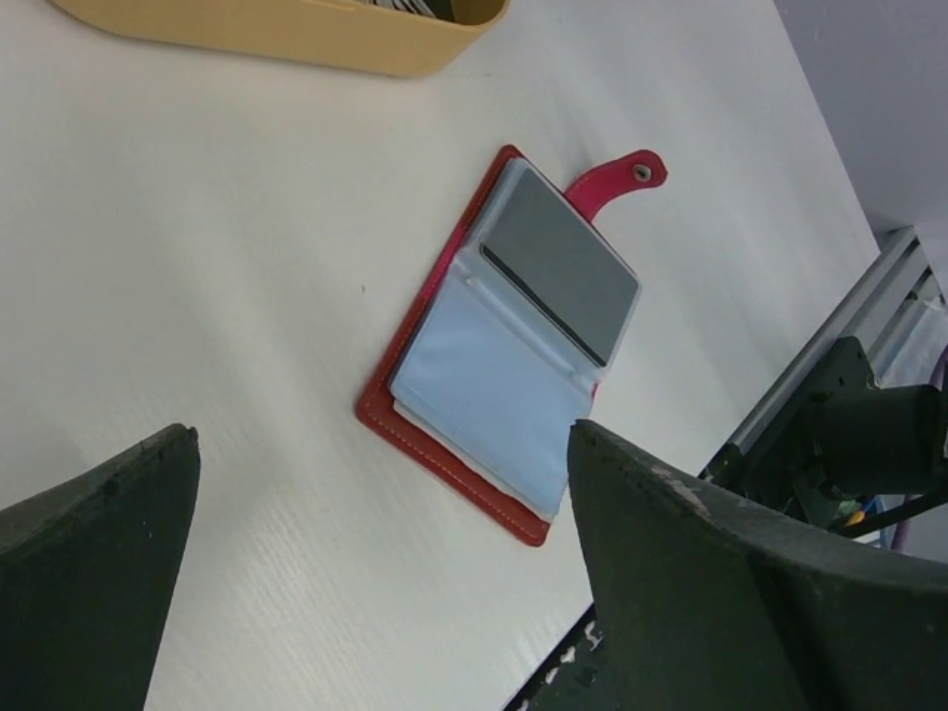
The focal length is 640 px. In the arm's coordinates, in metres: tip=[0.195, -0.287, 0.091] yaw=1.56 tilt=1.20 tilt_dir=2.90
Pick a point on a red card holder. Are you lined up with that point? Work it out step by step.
Red card holder: pixel (630, 174)
Going straight down, the gripper lands at: (260, 465)
Error right in the picture ≈ 0.169 m
Error up in the picture ≈ 0.146 m
Picture right, in the arm's axes = (cos(yaw), sin(yaw)) = (cos(1.56), sin(1.56)) = (0.011, 1.000)
Picture up, in the arm's axes = (-sin(yaw), cos(yaw)) = (-1.000, 0.011)
Move = error right · picture right + error up · picture up = 0.169 · (0.011, 1.000) + 0.146 · (-1.000, 0.011) = (-0.144, 0.171) m
Target = tip + move = (0.195, -0.287) + (-0.144, 0.171) = (0.051, -0.116) m
Distance to move = √((-0.144)² + 0.171²) = 0.224 m
Lined up (within 0.02 m)? 0.224 ≥ 0.02, so no
